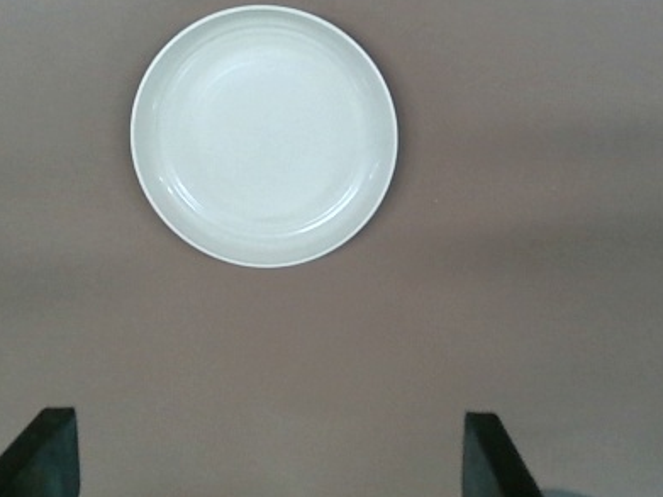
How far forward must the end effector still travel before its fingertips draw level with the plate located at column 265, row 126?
13.8 in

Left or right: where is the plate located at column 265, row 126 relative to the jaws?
left

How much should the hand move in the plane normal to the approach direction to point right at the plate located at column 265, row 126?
1.1 in to the left, then 2.6 in up

